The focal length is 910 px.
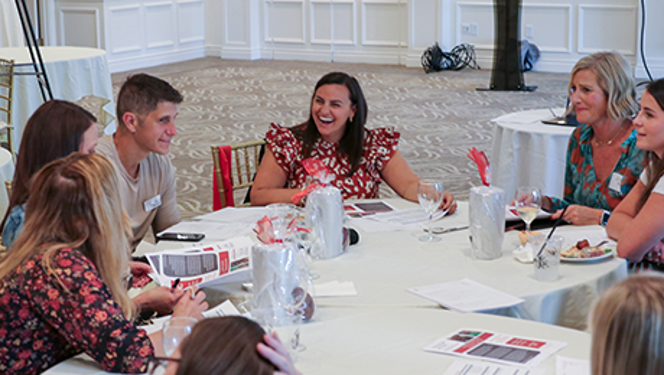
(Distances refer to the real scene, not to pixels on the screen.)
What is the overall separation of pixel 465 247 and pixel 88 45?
34.4 feet

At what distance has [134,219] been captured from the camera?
3.63m

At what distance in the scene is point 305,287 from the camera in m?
2.28

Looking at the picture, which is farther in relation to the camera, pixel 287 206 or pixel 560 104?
pixel 560 104

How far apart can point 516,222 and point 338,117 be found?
941 millimetres

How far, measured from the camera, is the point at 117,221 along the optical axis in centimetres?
214

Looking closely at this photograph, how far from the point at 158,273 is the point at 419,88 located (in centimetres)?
859

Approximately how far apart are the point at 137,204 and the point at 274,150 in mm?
617

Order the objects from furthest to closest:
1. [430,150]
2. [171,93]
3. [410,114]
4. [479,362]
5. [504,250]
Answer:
[410,114] → [430,150] → [171,93] → [504,250] → [479,362]

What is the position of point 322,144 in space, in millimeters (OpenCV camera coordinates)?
(-40, -182, 3906)

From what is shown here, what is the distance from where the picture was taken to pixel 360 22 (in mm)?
13210

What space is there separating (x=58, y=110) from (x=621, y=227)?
6.25 ft

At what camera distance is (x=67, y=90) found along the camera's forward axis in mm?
7508

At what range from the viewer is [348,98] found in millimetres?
3821

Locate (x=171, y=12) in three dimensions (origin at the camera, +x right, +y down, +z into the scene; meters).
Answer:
(-2.37, -2.59, 13.58)

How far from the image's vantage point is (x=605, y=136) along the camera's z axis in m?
3.89

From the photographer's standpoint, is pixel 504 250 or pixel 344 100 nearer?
pixel 504 250

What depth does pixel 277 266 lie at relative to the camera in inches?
89.7

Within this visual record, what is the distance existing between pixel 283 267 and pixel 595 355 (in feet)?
3.67

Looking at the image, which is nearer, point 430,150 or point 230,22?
point 430,150

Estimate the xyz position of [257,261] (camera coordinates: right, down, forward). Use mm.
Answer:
(-188, 188, 2310)

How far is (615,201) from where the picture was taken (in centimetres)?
372

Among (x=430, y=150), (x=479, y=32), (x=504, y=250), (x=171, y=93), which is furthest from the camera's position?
(x=479, y=32)
